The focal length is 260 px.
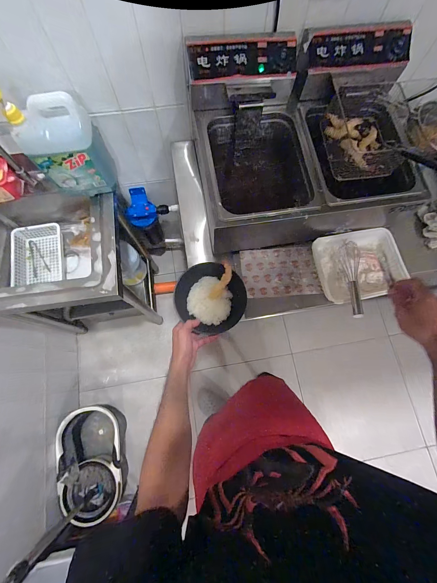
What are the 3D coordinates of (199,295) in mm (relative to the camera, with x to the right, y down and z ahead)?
(-50, 13, 688)

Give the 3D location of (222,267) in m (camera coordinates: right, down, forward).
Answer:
(0.010, -0.061, 0.678)

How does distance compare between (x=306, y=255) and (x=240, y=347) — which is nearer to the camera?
(x=306, y=255)

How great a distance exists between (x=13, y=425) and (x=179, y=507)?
0.931 metres

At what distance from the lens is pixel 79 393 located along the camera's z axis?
4.991 ft

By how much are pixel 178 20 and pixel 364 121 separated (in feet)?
1.777

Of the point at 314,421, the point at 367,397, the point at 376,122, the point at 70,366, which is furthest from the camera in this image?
the point at 70,366

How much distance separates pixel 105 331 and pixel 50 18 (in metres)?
1.402

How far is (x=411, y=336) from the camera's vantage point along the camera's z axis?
0.480m

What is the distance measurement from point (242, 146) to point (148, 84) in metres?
0.312

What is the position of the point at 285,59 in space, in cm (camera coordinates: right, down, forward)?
(17.0, -58.4, 65.9)

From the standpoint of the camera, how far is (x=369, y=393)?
1.303m

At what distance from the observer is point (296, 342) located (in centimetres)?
152.9

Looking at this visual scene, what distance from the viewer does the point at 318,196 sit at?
66.4cm

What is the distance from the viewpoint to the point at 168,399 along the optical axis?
0.515m

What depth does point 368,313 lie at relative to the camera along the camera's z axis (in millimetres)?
1194

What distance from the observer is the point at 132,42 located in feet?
2.123

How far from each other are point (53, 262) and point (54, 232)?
0.406 feet

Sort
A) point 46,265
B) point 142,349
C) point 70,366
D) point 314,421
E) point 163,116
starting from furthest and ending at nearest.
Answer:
1. point 142,349
2. point 70,366
3. point 46,265
4. point 163,116
5. point 314,421

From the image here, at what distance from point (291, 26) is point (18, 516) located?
1.738 meters

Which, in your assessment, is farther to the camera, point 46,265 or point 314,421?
point 46,265

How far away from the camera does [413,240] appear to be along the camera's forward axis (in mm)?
886

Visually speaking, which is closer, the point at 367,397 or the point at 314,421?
the point at 314,421
